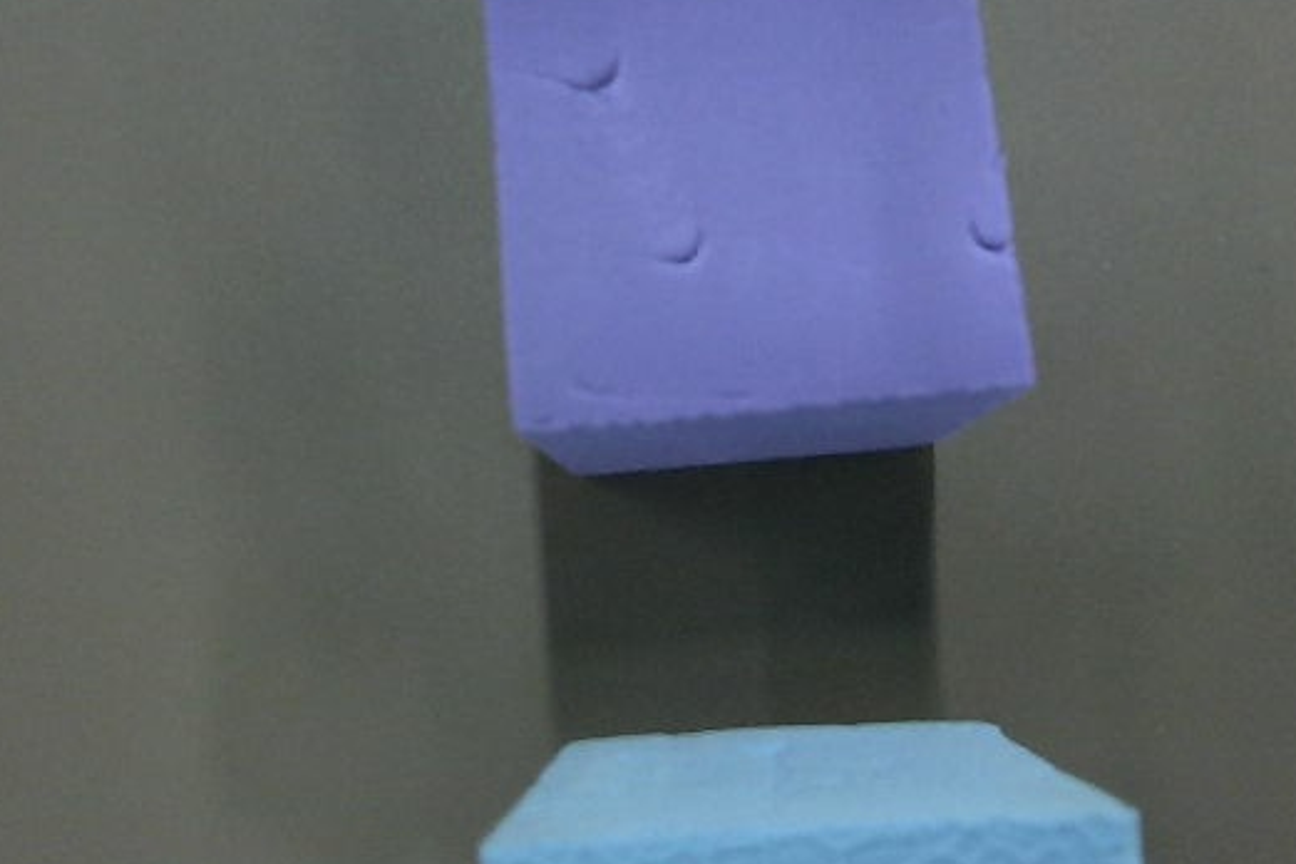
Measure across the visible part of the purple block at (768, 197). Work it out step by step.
True span ~ 6.1 cm
Endpoints: (499, 220), (1004, 177)
Span in pixels = sqrt((1004 - 499)**2 + (220 - 177)**2) = 507 px
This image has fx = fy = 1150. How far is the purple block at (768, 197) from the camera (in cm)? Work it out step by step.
Depth = focal length * true span / span in pixels = 1150 * 6.1 / 507 = 13.8 cm
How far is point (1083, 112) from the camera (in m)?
0.201
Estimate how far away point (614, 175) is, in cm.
13.8
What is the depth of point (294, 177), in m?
0.201
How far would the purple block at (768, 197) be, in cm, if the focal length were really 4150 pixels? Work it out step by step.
Depth = focal length * true span / span in pixels = 4150 * 6.1 / 507 = 49.9 cm
